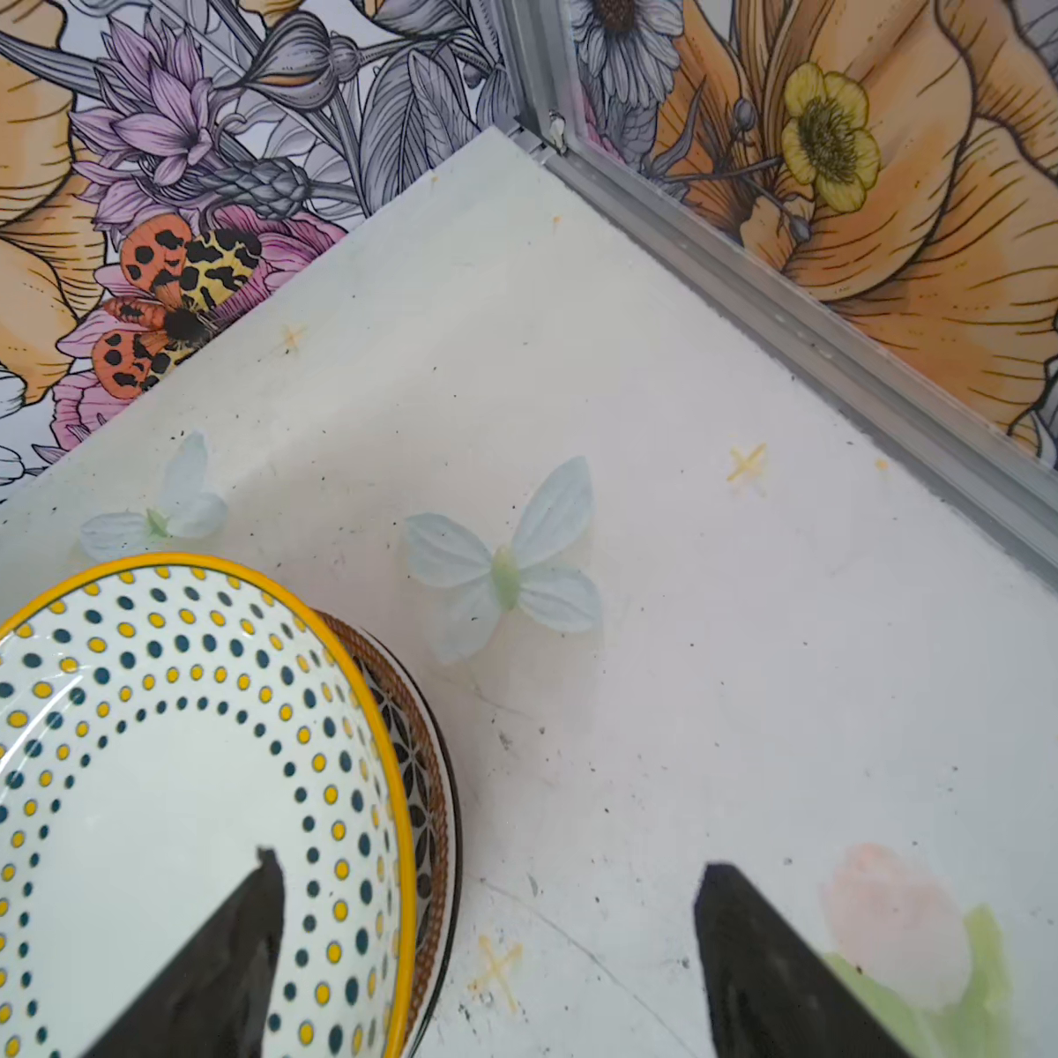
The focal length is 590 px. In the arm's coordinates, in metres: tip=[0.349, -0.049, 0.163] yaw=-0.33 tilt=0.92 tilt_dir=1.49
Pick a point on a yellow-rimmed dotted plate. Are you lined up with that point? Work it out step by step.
Yellow-rimmed dotted plate: pixel (157, 733)
Where the gripper would land if lowered straight down: (620, 858)
Error right in the picture ≈ -0.170 m
Error up in the picture ≈ 0.041 m
Picture right, in the arm's axes = (cos(yaw), sin(yaw)) = (cos(-0.33), sin(-0.33)) = (0.946, -0.324)
Picture up, in the arm's axes = (-sin(yaw), cos(yaw)) = (0.324, 0.946)
Move = error right * picture right + error up * picture up = -0.170 * (0.946, -0.324) + 0.041 * (0.324, 0.946) = (-0.148, 0.094) m
Target = tip + move = (0.349, -0.049) + (-0.148, 0.094) = (0.201, 0.045) m
Length of the move = sqrt((-0.148)^2 + 0.094^2) = 0.175 m
Lined up (within 0.02 m)? 0.175 >= 0.02, so no
